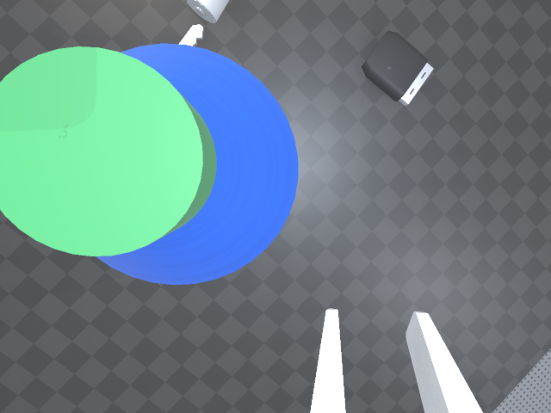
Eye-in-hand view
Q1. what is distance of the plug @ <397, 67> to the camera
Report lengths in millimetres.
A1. 174 millimetres.

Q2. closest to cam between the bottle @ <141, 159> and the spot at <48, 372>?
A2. The bottle @ <141, 159>.

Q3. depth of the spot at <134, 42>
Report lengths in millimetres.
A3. 179 millimetres.

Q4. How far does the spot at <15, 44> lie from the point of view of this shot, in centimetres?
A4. 17.8 centimetres.

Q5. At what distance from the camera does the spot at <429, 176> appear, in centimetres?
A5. 19.1 centimetres.

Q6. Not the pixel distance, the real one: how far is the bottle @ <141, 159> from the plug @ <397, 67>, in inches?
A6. 7.0 inches.

